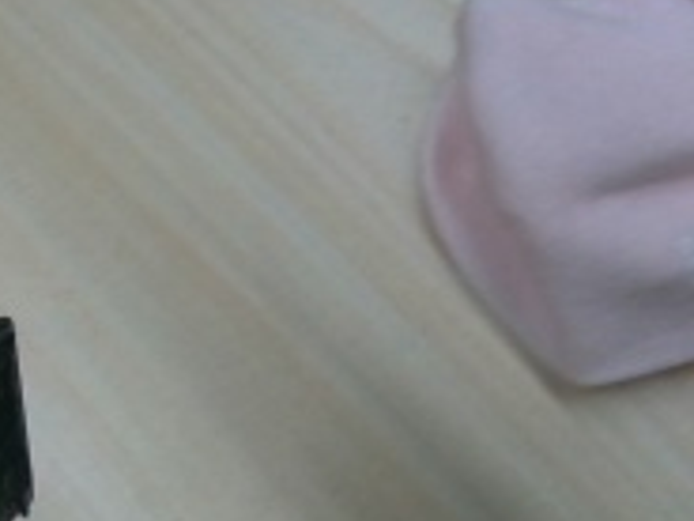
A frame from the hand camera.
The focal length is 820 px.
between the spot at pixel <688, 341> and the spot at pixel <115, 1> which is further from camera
the spot at pixel <115, 1>
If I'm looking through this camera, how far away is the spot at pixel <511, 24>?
around 17.3 cm
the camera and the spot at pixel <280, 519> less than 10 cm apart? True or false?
false
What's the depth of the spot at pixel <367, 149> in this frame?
around 18.1 cm
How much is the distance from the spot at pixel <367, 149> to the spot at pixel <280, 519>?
around 8.0 cm
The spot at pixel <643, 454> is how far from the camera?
around 15.8 cm
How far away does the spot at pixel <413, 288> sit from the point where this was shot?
around 17.2 cm
